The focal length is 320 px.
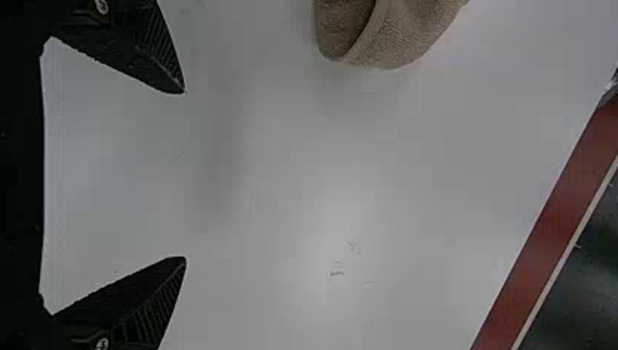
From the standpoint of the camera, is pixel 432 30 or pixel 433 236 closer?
pixel 432 30

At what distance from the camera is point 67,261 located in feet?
0.732

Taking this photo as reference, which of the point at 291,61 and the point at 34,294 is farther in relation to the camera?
the point at 291,61

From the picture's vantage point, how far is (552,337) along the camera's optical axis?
279.8 centimetres

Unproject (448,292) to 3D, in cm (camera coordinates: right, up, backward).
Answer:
(18.9, -16.0, -43.1)

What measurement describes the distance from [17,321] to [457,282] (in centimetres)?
45.6

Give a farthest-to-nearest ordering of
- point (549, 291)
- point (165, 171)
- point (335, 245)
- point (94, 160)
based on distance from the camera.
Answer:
point (549, 291), point (335, 245), point (165, 171), point (94, 160)

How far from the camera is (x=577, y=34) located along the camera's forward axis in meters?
0.390

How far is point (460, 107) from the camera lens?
34.1cm

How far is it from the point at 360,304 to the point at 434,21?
0.293m

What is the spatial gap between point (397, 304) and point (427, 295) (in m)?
0.049

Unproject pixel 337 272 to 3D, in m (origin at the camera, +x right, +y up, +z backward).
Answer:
(0.029, -0.101, -0.334)

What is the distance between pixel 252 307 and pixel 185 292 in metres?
0.065

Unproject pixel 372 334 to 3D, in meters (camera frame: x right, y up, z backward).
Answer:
(0.078, -0.194, -0.389)

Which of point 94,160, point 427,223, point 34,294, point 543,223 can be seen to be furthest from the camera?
point 543,223

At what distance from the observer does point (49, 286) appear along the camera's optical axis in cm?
22.3

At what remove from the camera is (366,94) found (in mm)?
287

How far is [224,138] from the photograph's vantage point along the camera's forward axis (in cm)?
24.5

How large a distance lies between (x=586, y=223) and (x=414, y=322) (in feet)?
9.279

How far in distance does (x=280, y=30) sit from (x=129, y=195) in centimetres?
16.2

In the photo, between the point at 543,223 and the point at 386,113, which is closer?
the point at 386,113

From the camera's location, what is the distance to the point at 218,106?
236mm

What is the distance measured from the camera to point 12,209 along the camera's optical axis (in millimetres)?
93
